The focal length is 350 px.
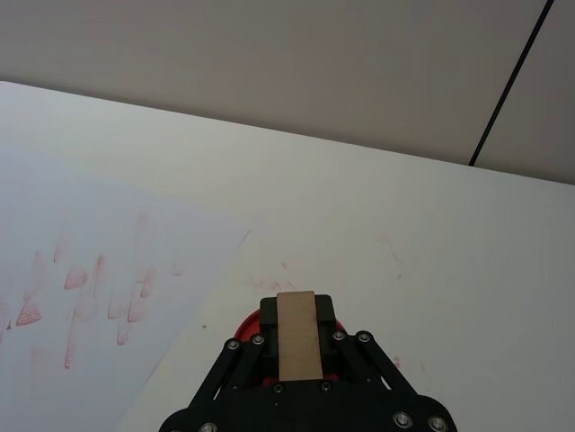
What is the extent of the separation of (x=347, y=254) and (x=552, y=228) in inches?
7.25

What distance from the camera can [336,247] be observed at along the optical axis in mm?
260

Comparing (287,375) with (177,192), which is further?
(177,192)

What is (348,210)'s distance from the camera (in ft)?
0.946

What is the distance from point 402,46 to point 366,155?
0.333 ft

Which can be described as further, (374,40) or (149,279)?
(374,40)

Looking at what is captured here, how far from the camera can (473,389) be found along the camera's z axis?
0.195 meters

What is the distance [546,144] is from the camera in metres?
0.337

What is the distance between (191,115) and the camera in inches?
14.79

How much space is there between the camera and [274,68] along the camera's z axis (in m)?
0.349

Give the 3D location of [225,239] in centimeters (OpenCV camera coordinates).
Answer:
(-4.6, 1.7, 25.5)

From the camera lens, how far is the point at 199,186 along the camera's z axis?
293 mm

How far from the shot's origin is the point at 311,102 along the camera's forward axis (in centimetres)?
36.0

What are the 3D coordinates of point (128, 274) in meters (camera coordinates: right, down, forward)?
(-0.103, 0.038, 0.226)

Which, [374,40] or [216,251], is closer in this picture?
[216,251]

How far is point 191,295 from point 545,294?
9.54 inches

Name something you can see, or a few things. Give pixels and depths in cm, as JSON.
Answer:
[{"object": "stamp", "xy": [296, 334], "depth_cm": 14.5}]

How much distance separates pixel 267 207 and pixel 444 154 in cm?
20.4
